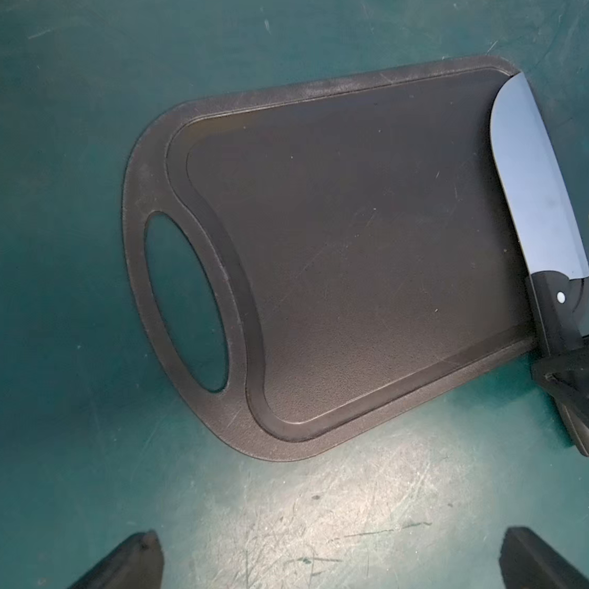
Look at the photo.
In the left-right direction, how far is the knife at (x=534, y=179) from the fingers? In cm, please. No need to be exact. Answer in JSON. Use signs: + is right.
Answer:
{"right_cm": 15}
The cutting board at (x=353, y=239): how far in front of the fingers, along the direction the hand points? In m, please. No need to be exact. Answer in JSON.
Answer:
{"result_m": 0.16}
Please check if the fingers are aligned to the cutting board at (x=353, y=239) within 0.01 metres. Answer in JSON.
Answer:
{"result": false}
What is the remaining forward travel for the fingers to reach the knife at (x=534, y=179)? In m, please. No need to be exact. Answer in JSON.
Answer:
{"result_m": 0.21}
